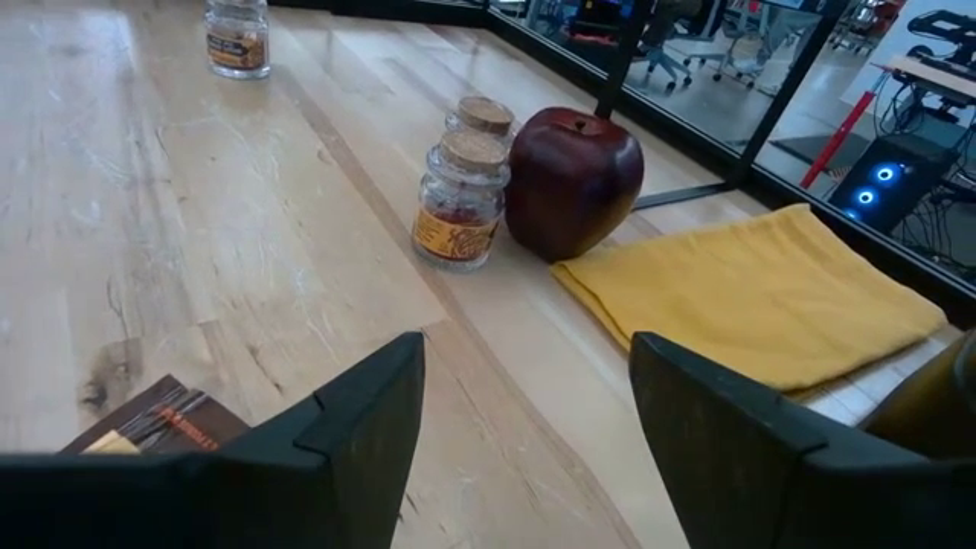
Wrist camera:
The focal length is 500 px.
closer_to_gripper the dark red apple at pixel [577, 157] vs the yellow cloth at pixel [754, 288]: dark red apple
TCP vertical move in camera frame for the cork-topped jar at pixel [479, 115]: up
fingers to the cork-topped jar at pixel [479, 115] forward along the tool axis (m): 0.17
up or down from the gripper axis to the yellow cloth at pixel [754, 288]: down
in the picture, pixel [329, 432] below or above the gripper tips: below
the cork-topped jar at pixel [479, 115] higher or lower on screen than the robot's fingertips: higher
